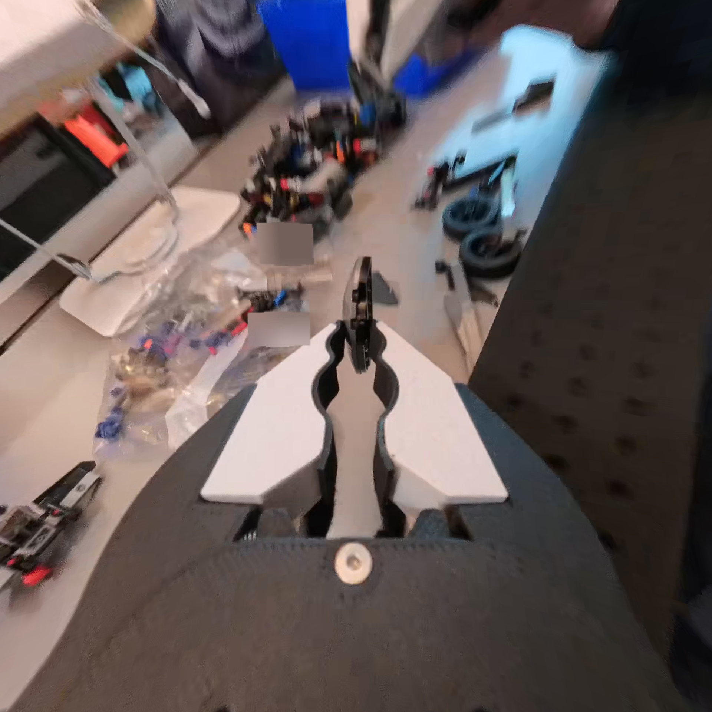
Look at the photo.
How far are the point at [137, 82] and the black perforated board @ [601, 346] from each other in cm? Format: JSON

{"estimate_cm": 471.4}

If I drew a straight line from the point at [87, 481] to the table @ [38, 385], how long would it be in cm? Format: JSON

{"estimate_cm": 16.7}

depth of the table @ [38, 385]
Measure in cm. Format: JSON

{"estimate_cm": 31.0}

